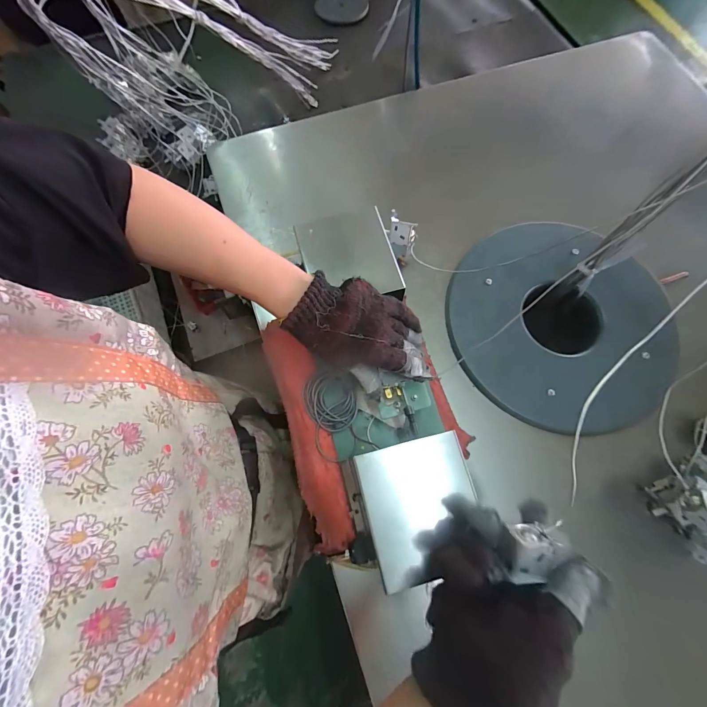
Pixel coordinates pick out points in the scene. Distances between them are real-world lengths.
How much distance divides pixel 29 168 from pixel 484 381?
48.6cm

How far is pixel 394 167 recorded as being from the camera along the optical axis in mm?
654

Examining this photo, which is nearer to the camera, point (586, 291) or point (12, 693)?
point (12, 693)

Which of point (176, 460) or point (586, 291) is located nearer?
point (176, 460)

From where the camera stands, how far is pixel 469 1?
1011mm

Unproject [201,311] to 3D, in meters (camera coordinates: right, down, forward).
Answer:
(-0.597, -0.164, 1.317)

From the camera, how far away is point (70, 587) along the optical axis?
0.163m

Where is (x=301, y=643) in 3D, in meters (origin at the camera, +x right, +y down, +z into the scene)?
(-0.163, 0.911, 1.054)

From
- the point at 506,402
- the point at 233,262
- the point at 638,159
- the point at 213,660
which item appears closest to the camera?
the point at 213,660

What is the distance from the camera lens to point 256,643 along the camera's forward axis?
3.554 ft

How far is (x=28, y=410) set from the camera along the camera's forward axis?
16.8cm

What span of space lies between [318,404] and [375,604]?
295 mm

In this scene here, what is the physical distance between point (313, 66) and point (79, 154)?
85.2cm

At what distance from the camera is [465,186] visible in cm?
67.8

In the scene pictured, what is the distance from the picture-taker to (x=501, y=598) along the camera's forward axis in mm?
244

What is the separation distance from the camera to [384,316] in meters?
0.339

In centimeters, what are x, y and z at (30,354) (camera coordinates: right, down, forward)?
(-16.8, 0.0, 17.5)

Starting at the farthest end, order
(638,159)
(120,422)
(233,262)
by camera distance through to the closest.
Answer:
1. (638,159)
2. (233,262)
3. (120,422)

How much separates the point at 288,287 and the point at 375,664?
0.460m

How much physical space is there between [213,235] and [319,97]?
822 millimetres

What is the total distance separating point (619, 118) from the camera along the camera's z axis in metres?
0.601

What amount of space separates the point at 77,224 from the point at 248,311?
889 millimetres
